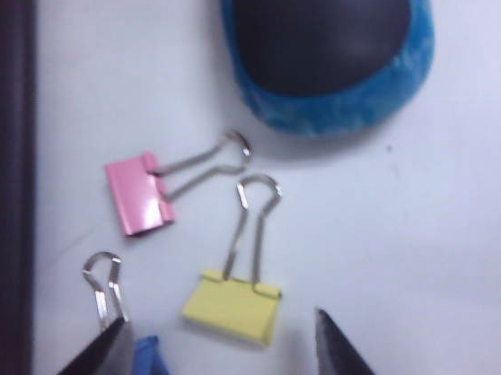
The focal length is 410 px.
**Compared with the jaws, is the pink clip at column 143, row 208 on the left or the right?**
Left.

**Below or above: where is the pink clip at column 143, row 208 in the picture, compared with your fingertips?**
Above.

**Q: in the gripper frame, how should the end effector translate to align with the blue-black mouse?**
Right 2.4 cm and up 6.1 cm.

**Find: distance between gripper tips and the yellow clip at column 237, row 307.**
About 2.7 cm.

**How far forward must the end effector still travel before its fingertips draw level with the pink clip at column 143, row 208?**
About 4.6 cm.

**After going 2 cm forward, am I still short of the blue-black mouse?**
Yes.

